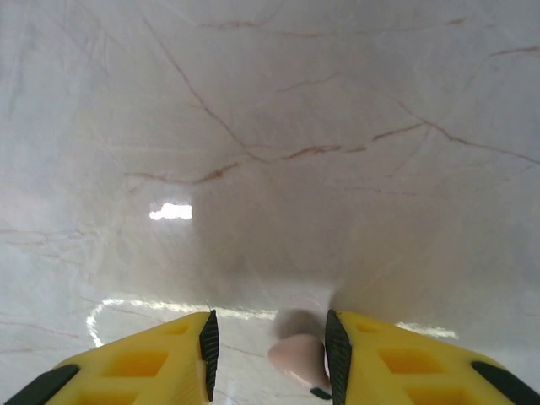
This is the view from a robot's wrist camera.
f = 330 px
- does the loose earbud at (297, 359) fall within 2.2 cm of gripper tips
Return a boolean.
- true
